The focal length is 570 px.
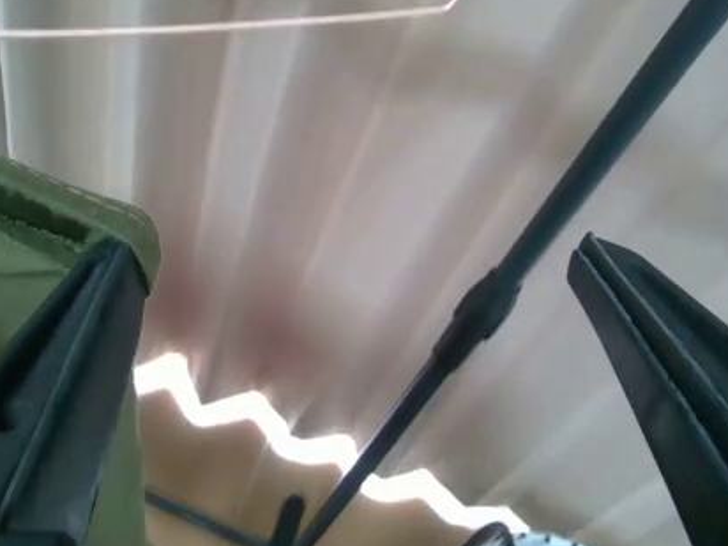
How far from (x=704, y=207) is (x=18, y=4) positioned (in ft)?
2.66

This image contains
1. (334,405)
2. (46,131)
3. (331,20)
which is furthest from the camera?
(334,405)

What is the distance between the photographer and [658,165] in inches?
23.98

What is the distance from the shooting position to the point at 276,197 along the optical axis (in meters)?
0.75

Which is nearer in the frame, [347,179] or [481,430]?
[347,179]

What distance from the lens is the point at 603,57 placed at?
55.4cm

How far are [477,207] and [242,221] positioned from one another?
320 mm

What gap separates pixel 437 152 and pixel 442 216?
8.8 cm

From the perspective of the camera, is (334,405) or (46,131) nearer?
(46,131)

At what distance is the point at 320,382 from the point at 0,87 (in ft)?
2.16

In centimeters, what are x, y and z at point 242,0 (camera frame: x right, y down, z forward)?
(-12.8, -28.7, 59.5)

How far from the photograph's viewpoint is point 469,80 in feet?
1.96

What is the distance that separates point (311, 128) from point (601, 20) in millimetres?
317

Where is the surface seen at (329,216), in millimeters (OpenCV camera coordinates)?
(-46, -74, 755)

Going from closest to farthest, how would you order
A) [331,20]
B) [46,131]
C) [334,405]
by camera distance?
[331,20] < [46,131] < [334,405]

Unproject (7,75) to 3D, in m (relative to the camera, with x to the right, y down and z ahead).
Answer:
(-0.464, -0.259, 0.712)

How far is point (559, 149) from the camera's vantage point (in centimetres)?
62.3

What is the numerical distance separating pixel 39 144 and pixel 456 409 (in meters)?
0.76

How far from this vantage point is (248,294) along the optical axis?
889 mm

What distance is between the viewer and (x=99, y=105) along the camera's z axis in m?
0.72

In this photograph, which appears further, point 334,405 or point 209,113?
point 334,405

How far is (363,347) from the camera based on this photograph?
0.91 metres

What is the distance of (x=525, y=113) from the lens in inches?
23.89
